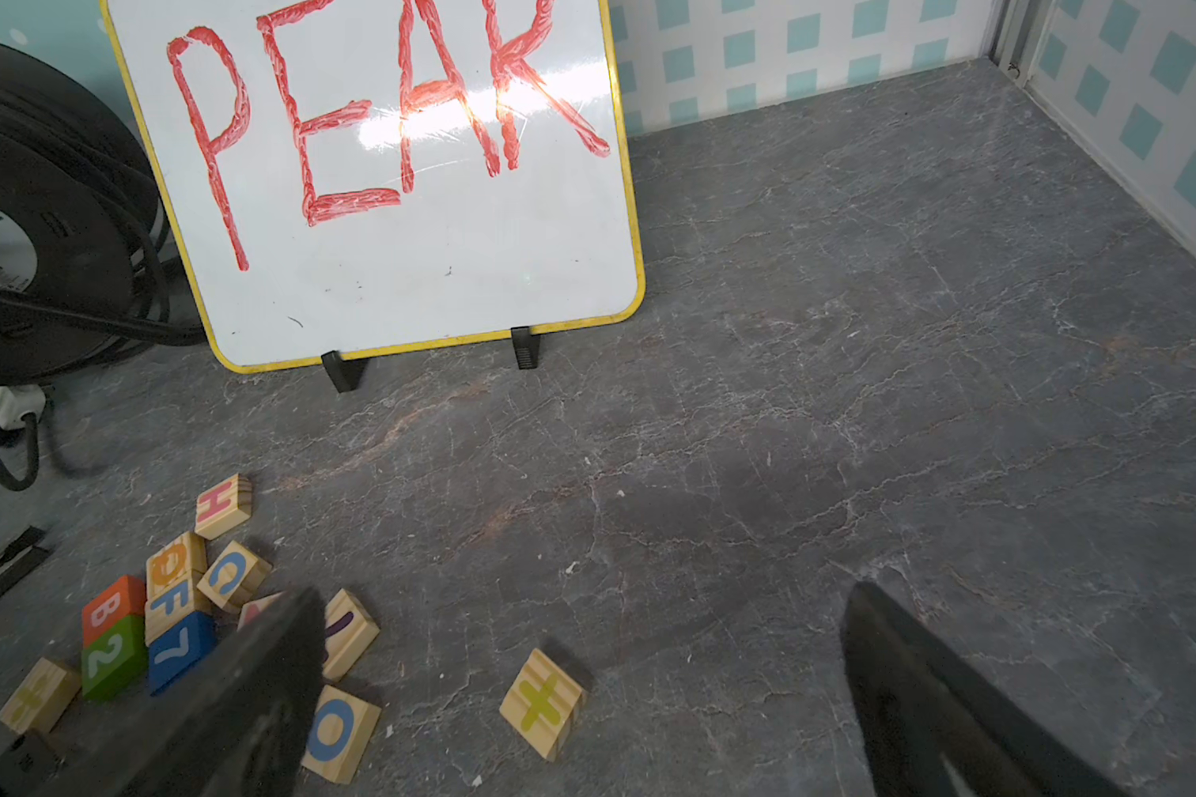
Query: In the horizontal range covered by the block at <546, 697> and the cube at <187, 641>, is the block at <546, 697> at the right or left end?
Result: Right
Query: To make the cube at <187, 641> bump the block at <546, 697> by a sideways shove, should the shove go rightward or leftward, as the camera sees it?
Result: Rightward
